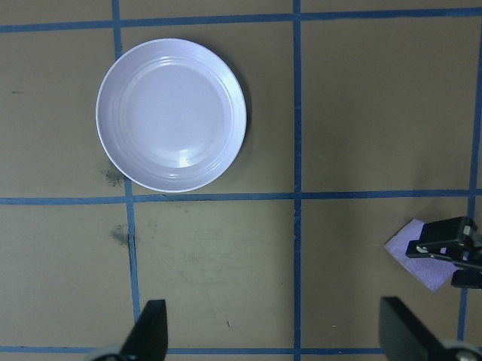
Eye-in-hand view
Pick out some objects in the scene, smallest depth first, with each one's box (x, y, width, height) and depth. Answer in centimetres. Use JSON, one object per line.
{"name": "purple cloth", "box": [385, 220, 72, 72], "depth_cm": 47.6}
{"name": "white plate", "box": [96, 39, 150, 154], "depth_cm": 47.7}

